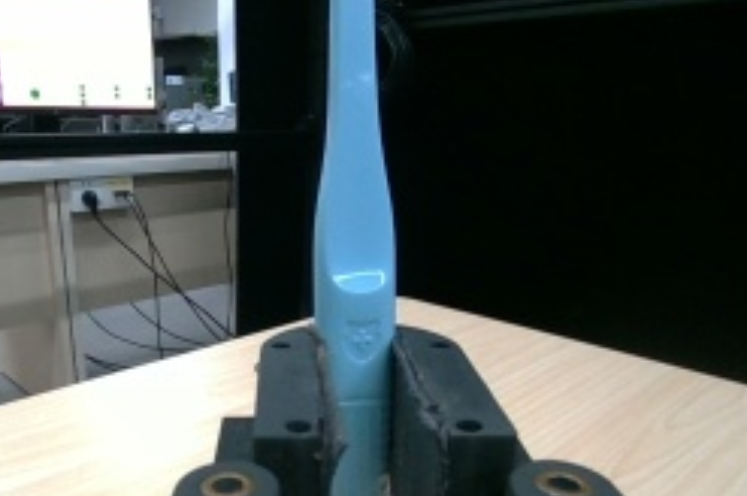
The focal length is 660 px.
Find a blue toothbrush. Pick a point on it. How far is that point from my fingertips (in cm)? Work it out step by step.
Where the fingertips would meet: at (358, 379), depth ≈ 11.4 cm
Blue toothbrush: at (352, 264), depth ≈ 9.5 cm
Forward = object depth − fingertip depth = 9.5 − 11.4 = -1.9 cm
Right of the fingertips ≈ -0.2 cm
Down from the fingertips ≈ -1.8 cm
Distance = √(forward² + right² + down²) = √((-1.9)² + (-0.2)² + (-1.8)²) = 2.6 cm
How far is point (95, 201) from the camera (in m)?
1.517
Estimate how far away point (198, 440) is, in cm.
42.0
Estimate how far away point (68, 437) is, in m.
0.423
